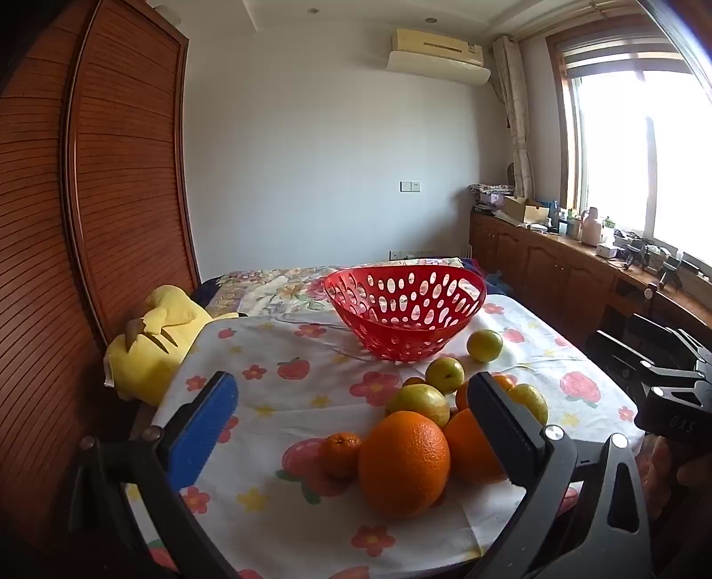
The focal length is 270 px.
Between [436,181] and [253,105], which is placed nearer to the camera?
[253,105]

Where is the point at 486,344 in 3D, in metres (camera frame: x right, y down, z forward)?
(0.190, 0.070, 0.356)

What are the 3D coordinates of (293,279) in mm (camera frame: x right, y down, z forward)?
(-324, -87, 1421)

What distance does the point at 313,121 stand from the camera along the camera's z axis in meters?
1.785

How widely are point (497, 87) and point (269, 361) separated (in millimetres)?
2756

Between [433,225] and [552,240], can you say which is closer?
[552,240]

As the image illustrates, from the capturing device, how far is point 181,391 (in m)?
0.317

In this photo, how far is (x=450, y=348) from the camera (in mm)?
411

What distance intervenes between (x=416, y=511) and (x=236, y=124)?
2377 mm

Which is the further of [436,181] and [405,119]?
[436,181]

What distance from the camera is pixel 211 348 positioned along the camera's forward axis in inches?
16.56

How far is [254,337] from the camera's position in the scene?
0.456 meters

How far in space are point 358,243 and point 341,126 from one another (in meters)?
0.981

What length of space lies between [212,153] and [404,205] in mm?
1655

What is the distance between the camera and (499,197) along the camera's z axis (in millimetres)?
1867

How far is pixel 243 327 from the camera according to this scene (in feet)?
1.601

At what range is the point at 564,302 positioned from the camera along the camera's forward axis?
4.060ft

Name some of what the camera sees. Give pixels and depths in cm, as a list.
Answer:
- yellow plush (155, 339): 52.7 cm
